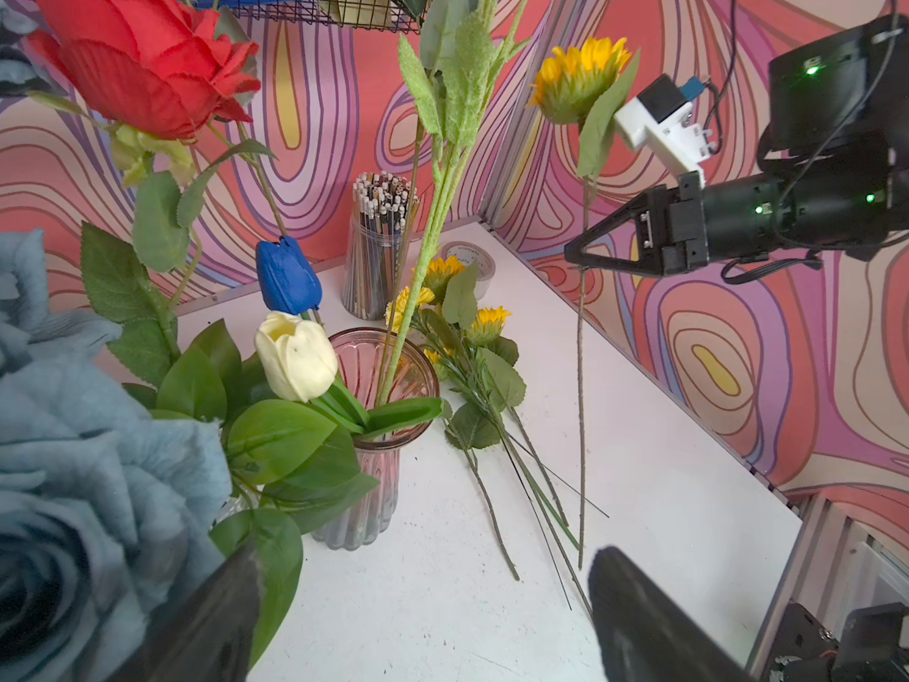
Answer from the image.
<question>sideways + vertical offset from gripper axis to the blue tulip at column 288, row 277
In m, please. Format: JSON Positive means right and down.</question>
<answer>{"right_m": -0.074, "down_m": -0.013}</answer>
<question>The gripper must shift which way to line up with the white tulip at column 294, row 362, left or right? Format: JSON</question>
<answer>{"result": "left"}</answer>
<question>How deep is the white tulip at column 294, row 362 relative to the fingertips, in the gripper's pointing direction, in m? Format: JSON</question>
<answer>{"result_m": 0.093}</answer>
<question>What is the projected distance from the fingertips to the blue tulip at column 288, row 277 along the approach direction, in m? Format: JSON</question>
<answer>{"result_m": 0.153}</answer>
